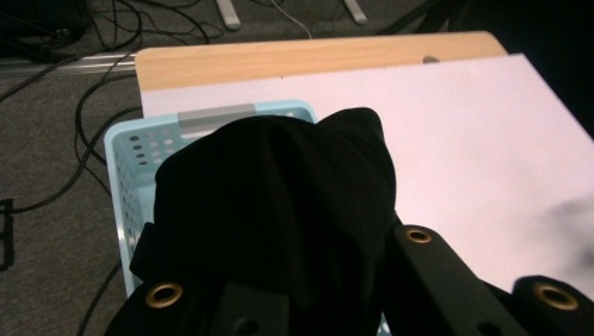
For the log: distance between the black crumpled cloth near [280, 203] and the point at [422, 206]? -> It's about 41.6 centimetres.
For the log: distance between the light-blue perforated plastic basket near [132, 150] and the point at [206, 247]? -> It's about 28.0 centimetres.
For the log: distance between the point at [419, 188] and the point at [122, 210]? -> It's about 38.5 centimetres.
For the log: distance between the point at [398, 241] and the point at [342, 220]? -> It's about 1.8 centimetres.
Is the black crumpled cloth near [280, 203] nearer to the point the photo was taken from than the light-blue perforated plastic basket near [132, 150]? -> yes
